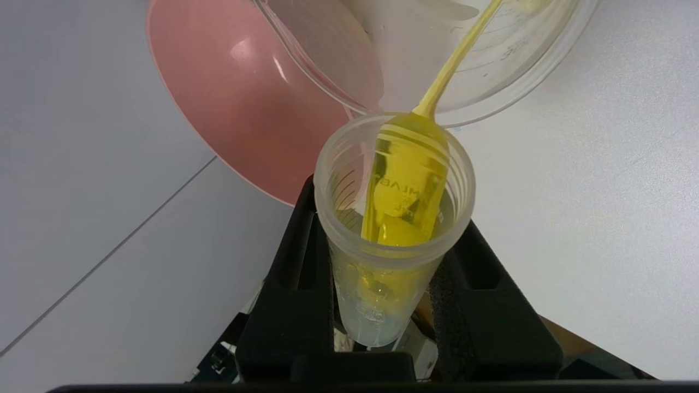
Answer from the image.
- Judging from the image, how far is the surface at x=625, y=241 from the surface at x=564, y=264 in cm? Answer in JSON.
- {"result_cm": 5.2}
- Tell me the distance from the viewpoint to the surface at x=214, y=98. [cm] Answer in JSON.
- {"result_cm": 25.0}
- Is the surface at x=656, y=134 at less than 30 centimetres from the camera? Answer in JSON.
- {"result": true}
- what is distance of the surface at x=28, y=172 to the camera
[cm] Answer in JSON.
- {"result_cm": 24.0}
